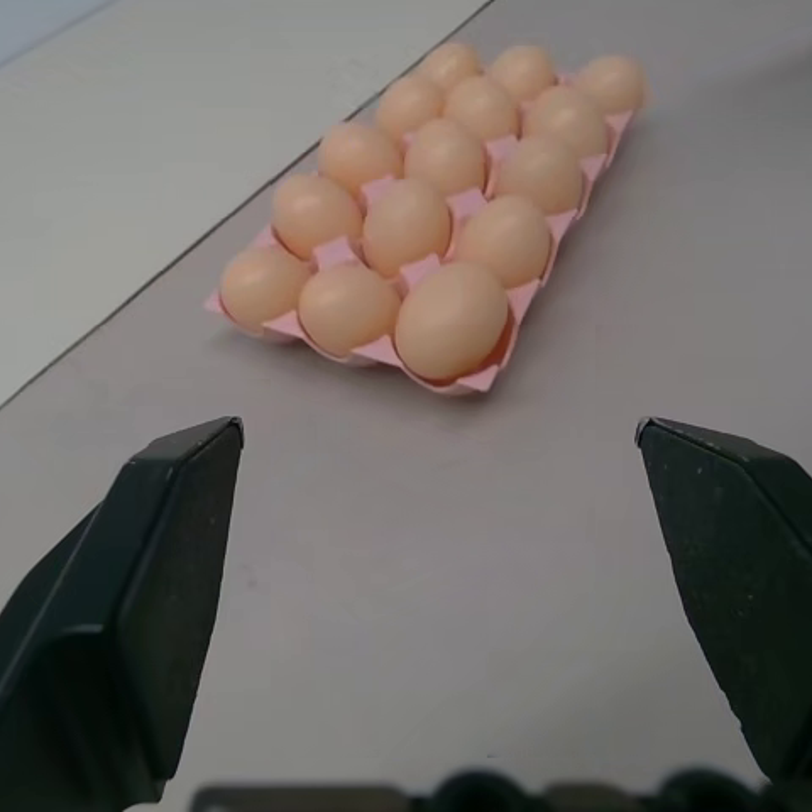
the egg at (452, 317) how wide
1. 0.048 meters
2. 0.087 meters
1
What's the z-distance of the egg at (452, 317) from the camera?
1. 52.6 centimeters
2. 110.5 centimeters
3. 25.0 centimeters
3
